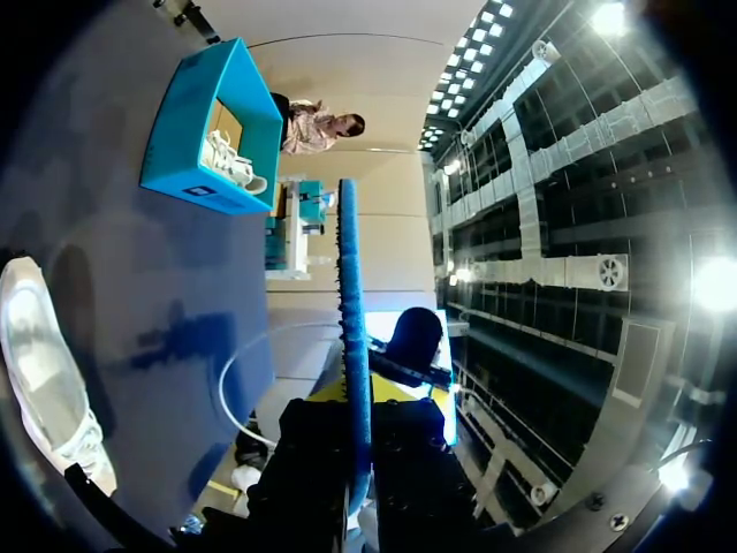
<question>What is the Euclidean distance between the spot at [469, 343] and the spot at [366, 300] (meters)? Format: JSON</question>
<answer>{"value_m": 5.05}</answer>
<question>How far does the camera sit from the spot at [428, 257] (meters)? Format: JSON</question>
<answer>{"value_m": 2.37}</answer>
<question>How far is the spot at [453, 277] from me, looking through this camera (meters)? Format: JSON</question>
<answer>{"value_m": 6.93}</answer>
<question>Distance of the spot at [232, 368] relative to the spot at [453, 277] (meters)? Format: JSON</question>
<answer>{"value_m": 7.00}</answer>
